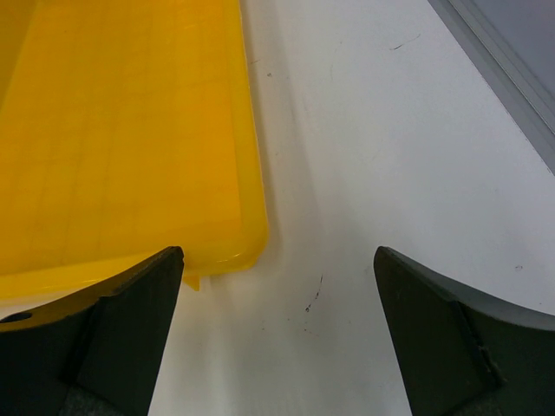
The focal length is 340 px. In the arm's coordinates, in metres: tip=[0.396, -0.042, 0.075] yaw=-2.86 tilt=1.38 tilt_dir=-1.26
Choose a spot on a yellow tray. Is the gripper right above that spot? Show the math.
Yellow tray: at (120, 130)
Where the gripper would land: (290, 294)
Offset right in the picture ≈ -0.136 m
Offset up in the picture ≈ 0.137 m
Picture right, in the arm's axes = (cos(yaw), sin(yaw)) = (cos(-2.86), sin(-2.86)) = (-0.961, -0.278)
Picture up, in the arm's axes = (-sin(yaw), cos(yaw)) = (0.278, -0.961)
Move = offset right × picture right + offset up × picture up = -0.136 × (-0.961, -0.278) + 0.137 × (0.278, -0.961) = (0.169, -0.094) m
Target = tip + move = (0.396, -0.042) + (0.169, -0.094) = (0.565, -0.136) m
Distance to move = √(0.169² + (-0.094)²) = 0.193 m
Lined up (within 0.02 m)? 0.193 ≥ 0.02, so no
